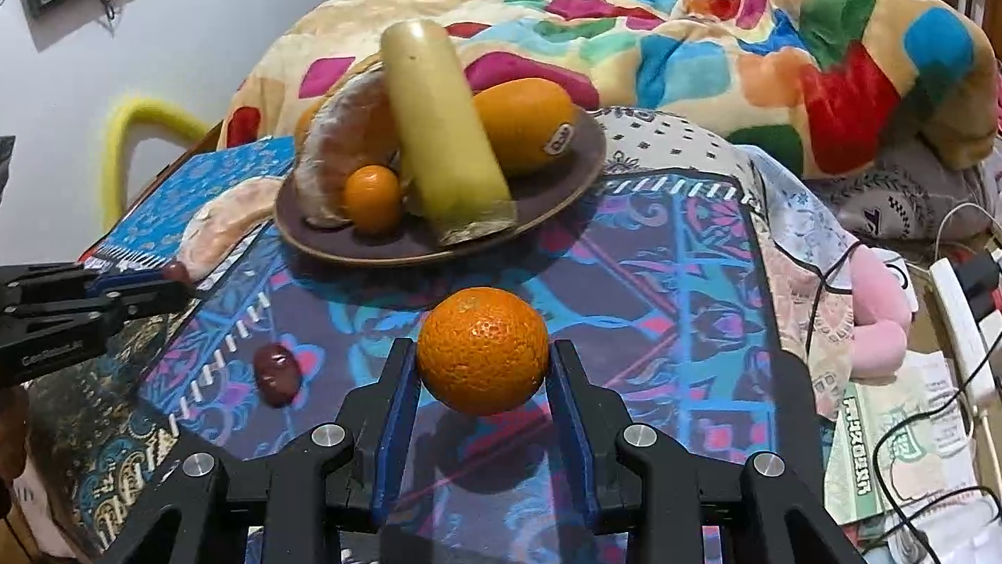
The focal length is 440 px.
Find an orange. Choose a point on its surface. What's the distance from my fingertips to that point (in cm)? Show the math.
Where the fingertips would meet: at (482, 368), depth ≈ 12.9 cm
Orange: at (481, 345), depth ≈ 10.4 cm
Ahead = object depth − fingertip depth = 10.4 − 12.9 = -2.5 cm
Right of the fingertips ≈ 0.0 cm
Down from the fingertips ≈ -1.3 cm
Distance = √(ahead² + right² + down²) = √((-2.5)² + 0.0² + (-1.3)²) = 2.8 cm
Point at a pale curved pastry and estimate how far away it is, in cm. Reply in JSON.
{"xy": [217, 227], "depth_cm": 24.9}
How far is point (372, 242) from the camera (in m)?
0.211
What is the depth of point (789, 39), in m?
0.445
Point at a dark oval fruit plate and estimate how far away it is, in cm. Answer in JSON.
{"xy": [406, 242], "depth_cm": 20.8}
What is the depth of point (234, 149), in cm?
38.5
